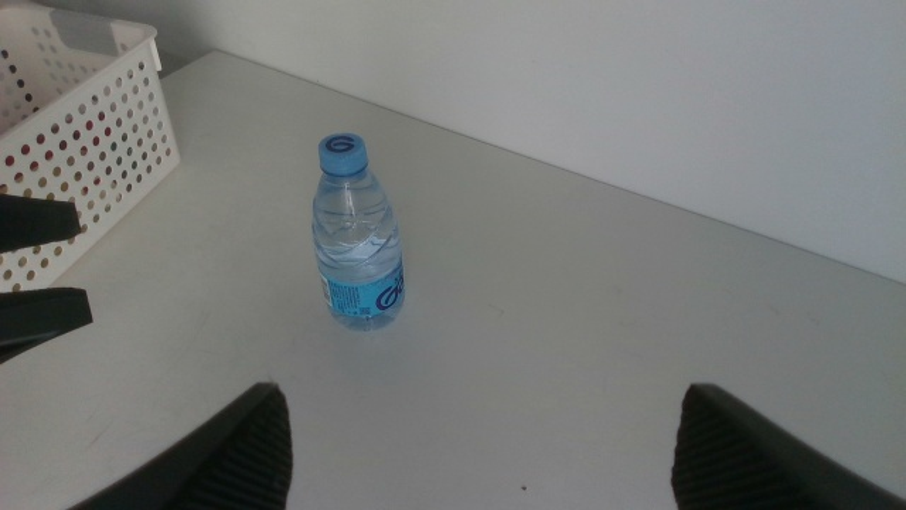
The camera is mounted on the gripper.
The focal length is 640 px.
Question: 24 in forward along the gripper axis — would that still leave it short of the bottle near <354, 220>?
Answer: no

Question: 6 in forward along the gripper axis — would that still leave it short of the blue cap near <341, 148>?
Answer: yes

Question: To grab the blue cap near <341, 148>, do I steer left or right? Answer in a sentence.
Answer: The side of the gripper that the blue cap near <341, 148> is on is the left.

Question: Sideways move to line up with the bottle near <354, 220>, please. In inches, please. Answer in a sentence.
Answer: Measured sideways from the fingers, the position of the bottle near <354, 220> is 3.0 in to the left.

